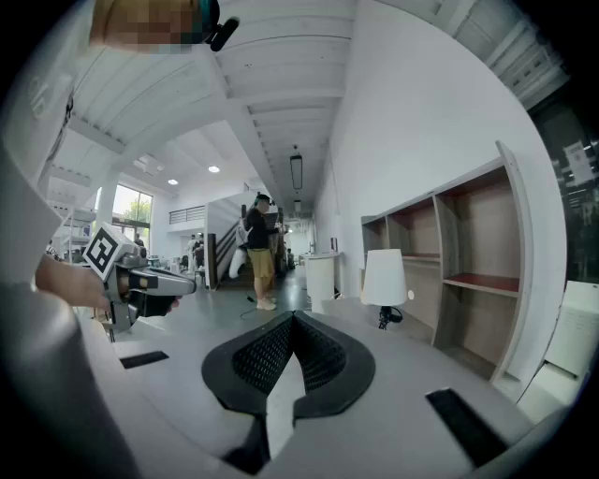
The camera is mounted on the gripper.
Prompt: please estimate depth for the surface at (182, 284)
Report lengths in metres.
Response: 0.19 metres

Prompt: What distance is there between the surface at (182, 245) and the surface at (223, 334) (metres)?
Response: 5.38 metres

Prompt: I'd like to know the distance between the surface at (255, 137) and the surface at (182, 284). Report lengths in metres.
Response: 2.32 metres

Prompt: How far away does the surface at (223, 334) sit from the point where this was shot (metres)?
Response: 1.25 metres

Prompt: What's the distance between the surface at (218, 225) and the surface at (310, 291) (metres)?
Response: 3.03 metres

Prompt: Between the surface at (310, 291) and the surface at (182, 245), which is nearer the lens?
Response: the surface at (310, 291)

